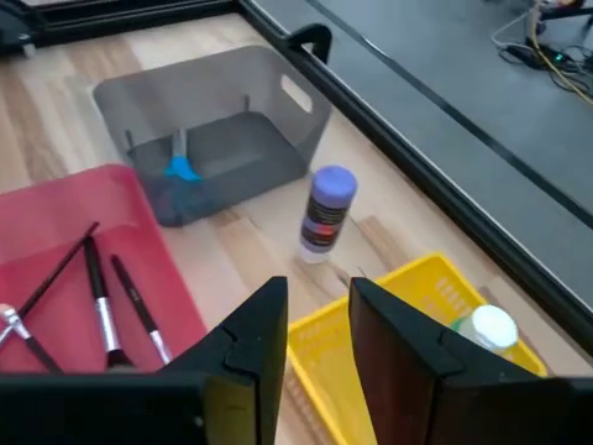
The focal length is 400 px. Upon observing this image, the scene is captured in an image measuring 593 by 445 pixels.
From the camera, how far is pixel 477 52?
2549 millimetres

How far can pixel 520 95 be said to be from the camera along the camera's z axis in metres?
2.32

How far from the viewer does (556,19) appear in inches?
110.42

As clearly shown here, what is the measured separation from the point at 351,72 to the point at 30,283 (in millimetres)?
2173

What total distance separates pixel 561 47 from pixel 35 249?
3259 millimetres

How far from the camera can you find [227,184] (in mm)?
366

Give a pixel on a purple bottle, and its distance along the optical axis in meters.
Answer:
(326, 213), 0.311 meters

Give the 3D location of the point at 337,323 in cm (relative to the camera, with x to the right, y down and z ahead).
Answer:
(3.1, 7.6, 30.4)

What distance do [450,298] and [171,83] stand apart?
1.096 ft

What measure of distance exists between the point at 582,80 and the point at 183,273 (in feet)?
9.71

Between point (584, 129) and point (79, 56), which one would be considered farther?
point (584, 129)

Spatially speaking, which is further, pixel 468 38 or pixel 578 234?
pixel 468 38

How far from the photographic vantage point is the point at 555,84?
245.0cm

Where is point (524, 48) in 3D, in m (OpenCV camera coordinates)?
(1.429, -1.090, 2.564)

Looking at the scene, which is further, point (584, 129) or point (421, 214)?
point (584, 129)

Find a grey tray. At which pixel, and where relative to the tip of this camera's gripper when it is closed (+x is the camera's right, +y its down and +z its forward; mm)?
(256, 92), offset (-54, -172, 363)

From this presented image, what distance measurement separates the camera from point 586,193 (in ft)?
6.16

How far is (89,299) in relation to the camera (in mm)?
319

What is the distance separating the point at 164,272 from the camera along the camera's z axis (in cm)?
34.4
